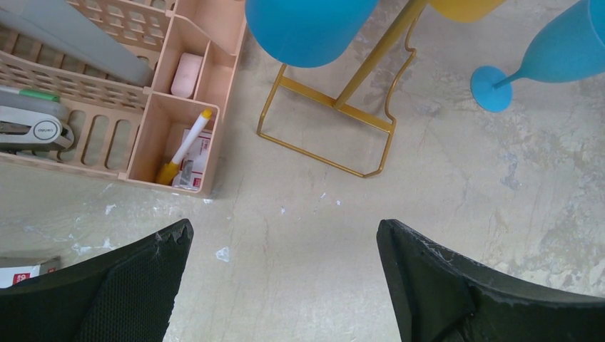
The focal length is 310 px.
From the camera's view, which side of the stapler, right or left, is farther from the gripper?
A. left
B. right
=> A
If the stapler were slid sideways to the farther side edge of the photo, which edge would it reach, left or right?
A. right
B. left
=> A
